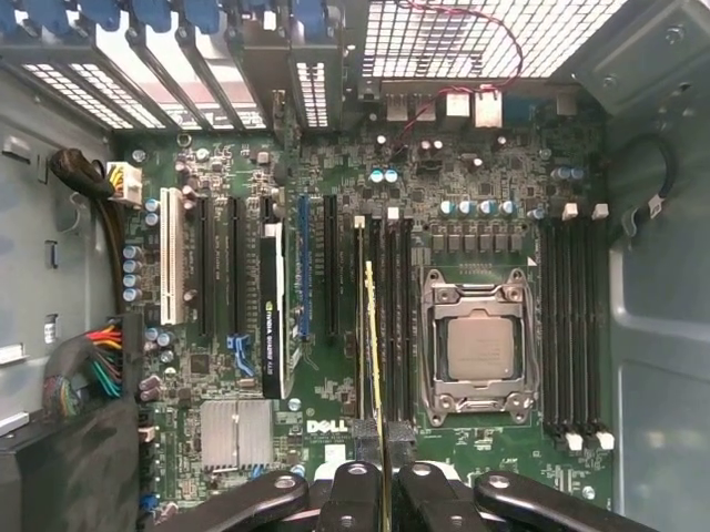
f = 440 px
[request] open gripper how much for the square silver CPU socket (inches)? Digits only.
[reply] 1.7
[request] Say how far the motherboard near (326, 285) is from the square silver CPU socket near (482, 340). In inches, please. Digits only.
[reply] 4.2
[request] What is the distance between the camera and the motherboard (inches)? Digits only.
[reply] 11.2
